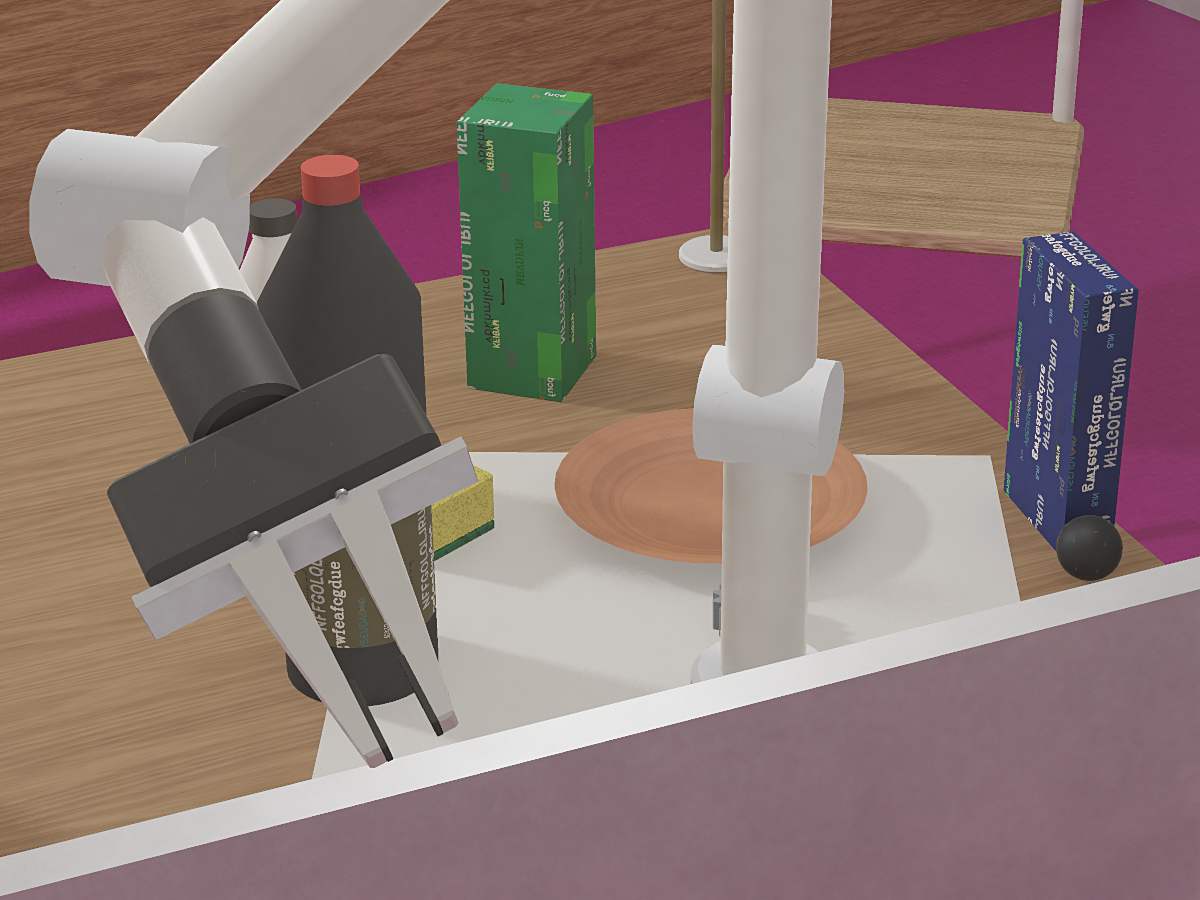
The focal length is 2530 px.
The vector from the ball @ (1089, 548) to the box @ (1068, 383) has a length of 10 cm.
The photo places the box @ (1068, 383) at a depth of 152 cm.
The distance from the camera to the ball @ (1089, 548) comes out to 152 cm.
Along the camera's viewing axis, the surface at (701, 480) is 164 cm out.
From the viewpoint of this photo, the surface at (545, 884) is 91 cm away.
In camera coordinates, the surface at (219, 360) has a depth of 93 cm.
